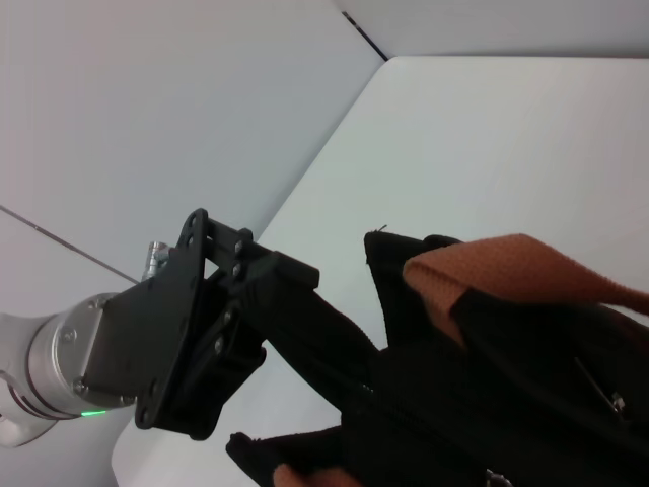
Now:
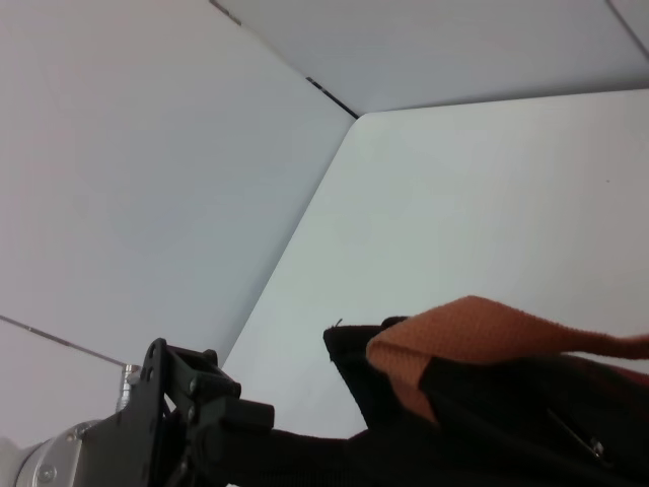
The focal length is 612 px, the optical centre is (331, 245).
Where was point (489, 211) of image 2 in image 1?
[512, 166]
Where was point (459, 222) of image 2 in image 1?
[480, 174]
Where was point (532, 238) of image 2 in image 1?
[553, 197]
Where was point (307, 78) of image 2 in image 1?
[343, 13]
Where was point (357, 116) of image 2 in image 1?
[387, 58]
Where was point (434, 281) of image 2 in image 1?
[447, 229]
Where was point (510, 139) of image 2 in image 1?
[544, 96]
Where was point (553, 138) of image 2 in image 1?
[589, 99]
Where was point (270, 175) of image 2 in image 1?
[291, 107]
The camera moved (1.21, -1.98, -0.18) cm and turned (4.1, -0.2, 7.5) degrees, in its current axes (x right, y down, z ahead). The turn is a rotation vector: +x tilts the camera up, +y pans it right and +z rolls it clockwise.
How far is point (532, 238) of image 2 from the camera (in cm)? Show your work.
Same point in image 1: (553, 197)
Lens distortion: small
Without the rotation = (553, 197) rotated by (-4.1, 0.2, -7.5) degrees = (549, 212)
Parallax in y = 212 − 238 = -26 px
Pixels from centre = 212 − 245 = -33 px
Depth = (focal length × move down − pixels from centre × move ahead) ÷ parallax = (612 × (-1.98) − (-33) × (-0.18)) ÷ (-26) = (-1211.76 − 5.94) ÷ (-26) = -1217.7 ÷ (-26) = 46.8 cm
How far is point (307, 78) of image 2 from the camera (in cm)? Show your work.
Same point in image 1: (343, 13)
Lens distortion: small
Without the rotation = (343, 13) rotated by (-4.1, 0.2, -7.5) degrees = (318, 62)
Parallax in y = 62 − 78 = -16 px
Pixels from centre = 62 − 245 = -183 px
Depth = (focal length × move down − pixels from centre × move ahead) ÷ parallax = (612 × (-1.98) − (-183) × (-0.18)) ÷ (-16) = (-1211.76 − 32.94) ÷ (-16) = -1244.7 ÷ (-16) = 77.8 cm
